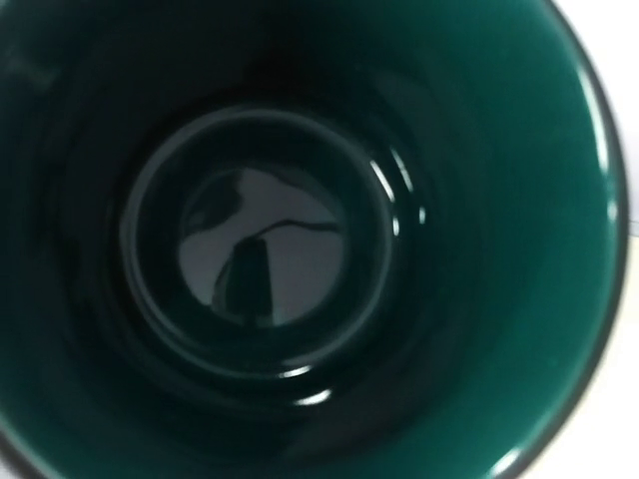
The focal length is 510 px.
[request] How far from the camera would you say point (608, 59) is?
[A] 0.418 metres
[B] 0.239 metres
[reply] [A]
